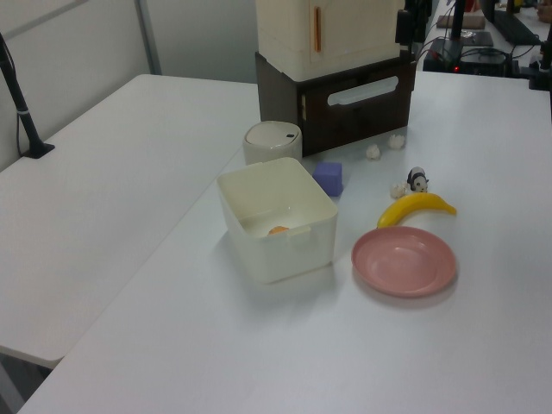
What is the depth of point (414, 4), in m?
0.966
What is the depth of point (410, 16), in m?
0.953
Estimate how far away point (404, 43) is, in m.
0.981
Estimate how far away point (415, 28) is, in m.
0.988
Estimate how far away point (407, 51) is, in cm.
100.8
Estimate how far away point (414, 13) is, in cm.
97.3
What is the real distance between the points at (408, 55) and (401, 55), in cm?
1.4
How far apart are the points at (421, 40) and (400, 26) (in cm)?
13.7
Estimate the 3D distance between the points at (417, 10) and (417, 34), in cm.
10.1
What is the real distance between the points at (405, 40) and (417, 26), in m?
0.042
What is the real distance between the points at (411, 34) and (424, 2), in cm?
7.7
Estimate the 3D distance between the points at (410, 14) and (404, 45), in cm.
6.5
